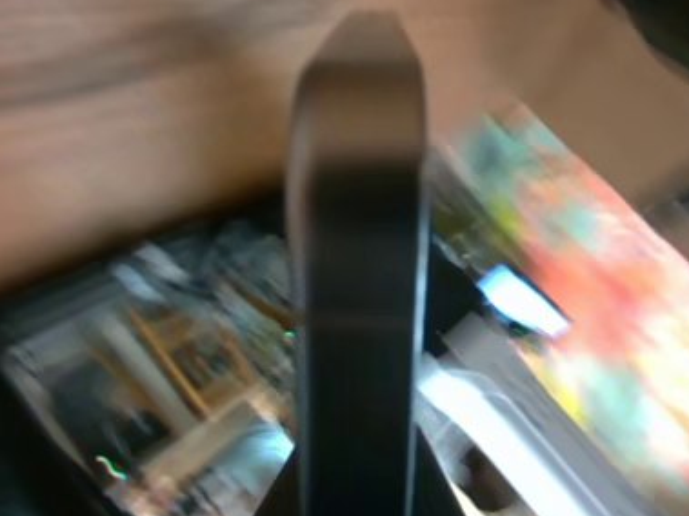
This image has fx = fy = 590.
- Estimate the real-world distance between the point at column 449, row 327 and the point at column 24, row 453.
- about 25.0cm
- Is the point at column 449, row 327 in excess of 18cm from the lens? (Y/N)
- Y
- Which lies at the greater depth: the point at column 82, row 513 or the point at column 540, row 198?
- the point at column 540, row 198
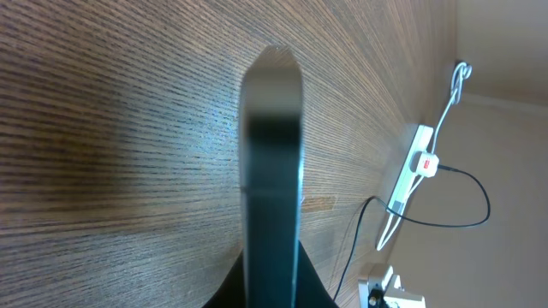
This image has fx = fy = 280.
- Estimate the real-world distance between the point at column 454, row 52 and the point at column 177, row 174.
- about 73.6cm
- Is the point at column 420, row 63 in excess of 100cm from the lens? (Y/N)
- N
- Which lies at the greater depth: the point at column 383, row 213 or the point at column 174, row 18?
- the point at column 383, row 213
